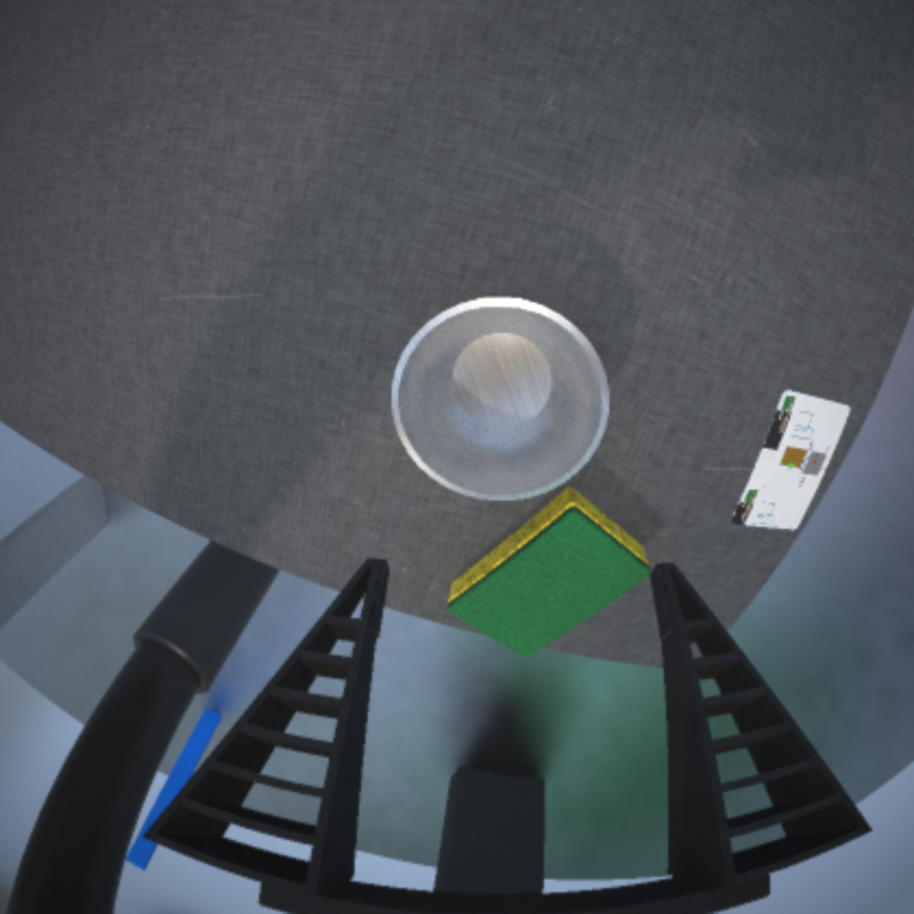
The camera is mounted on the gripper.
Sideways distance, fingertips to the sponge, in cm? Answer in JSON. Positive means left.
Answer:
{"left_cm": -2.7}
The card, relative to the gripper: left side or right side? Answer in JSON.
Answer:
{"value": "right"}
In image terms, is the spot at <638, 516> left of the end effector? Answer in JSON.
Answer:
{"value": false}
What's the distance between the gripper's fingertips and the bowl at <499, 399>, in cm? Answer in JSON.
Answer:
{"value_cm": 12.7}
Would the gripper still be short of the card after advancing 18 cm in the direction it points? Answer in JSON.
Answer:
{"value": false}
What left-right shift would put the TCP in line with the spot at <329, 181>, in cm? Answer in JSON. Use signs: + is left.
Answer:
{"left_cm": 8.7}
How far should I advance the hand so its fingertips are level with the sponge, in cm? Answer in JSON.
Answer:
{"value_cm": 6.5}
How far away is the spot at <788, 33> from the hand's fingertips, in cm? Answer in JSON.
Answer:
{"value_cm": 26.9}
